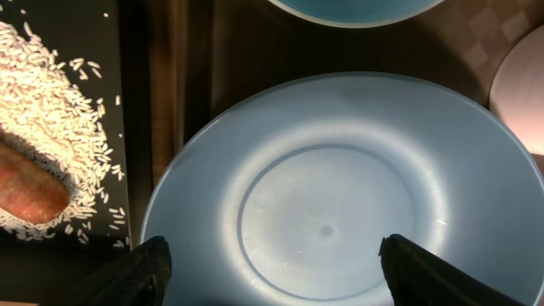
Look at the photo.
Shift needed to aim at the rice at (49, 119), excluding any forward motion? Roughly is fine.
13 cm left, 2 cm up
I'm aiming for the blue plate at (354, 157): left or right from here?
right
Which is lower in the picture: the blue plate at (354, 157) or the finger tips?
the finger tips
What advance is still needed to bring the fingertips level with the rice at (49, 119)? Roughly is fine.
8 cm
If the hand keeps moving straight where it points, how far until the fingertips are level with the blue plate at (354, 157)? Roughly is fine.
8 cm
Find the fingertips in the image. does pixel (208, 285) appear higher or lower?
lower
